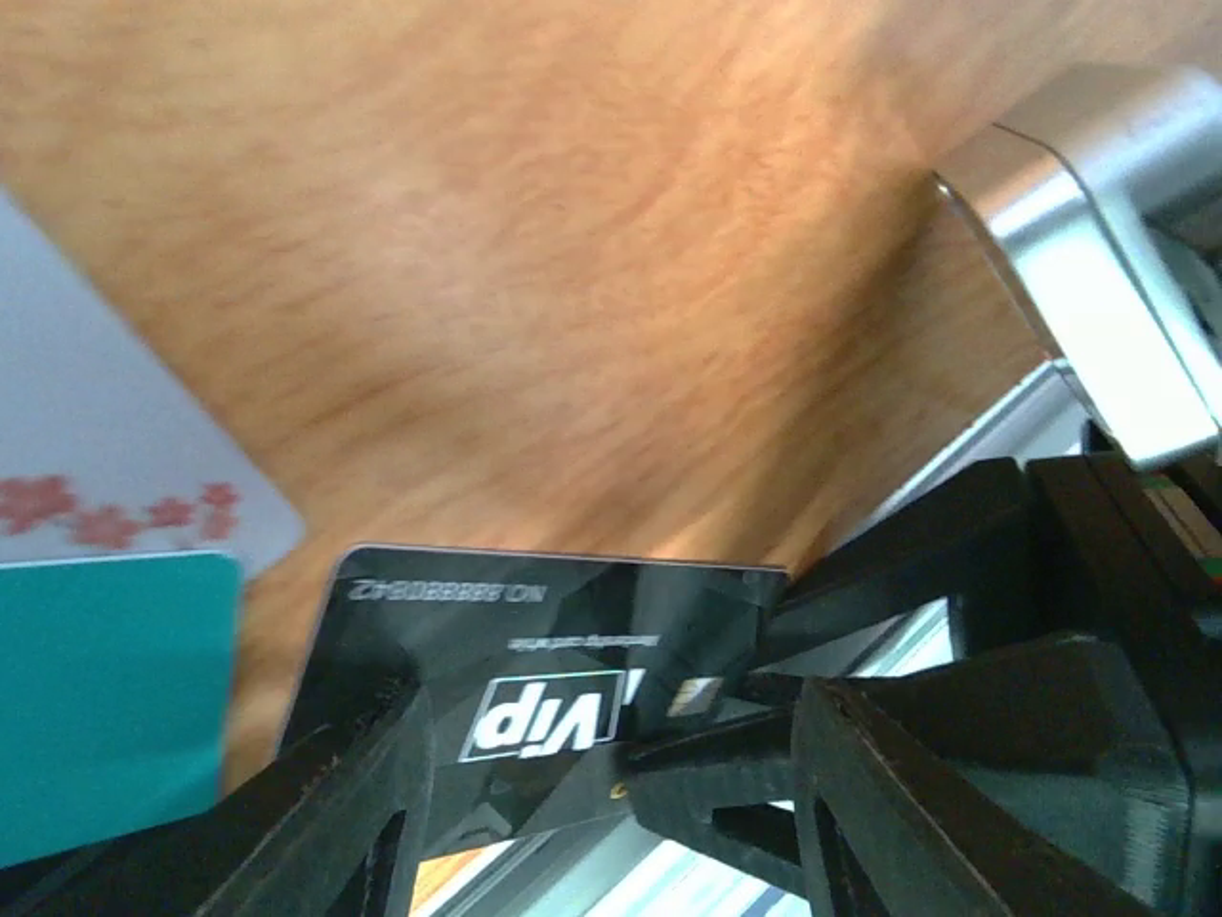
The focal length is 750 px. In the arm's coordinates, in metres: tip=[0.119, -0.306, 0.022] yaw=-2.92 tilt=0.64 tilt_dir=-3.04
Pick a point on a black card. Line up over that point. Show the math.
Black card: at (554, 658)
Going straight down, the gripper lands at: (541, 641)
Offset right in the image ≈ 0.002 m
Offset up in the image ≈ -0.005 m
Image right, in the arm's axes = (cos(yaw), sin(yaw)) = (cos(-2.92), sin(-2.92)) = (-0.976, -0.220)
Image up, in the arm's axes = (-sin(yaw), cos(yaw)) = (0.220, -0.976)
Move = offset right * image right + offset up * image up = 0.002 * (-0.976, -0.220) + (-0.005) * (0.220, -0.976) = (-0.003, 0.004) m
Goal = tip + move = (0.119, -0.306) + (-0.003, 0.004) = (0.116, -0.302) m
Length of the move = sqrt((-0.003)^2 + 0.004^2) = 0.005 m
Lined up to begin with (within 0.02 m)? 0.005 < 0.02, so yes
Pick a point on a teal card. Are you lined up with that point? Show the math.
Teal card: at (117, 644)
Going straight down, the gripper lands at: (541, 641)
Offset right in the image ≈ -0.047 m
Offset up in the image ≈ 0.025 m
Image right, in the arm's axes = (cos(yaw), sin(yaw)) = (cos(-2.92), sin(-2.92)) = (-0.976, -0.220)
Image up, in the arm's axes = (-sin(yaw), cos(yaw)) = (0.220, -0.976)
Move = offset right * image right + offset up * image up = -0.047 * (-0.976, -0.220) + 0.025 * (0.220, -0.976) = (0.051, -0.014) m
Goal = tip + move = (0.119, -0.306) + (0.051, -0.014) = (0.170, -0.320) m
Length of the move = sqrt(0.051^2 + (-0.014)^2) = 0.053 m
Lined up (within 0.02 m)? 0.053 >= 0.02, so no
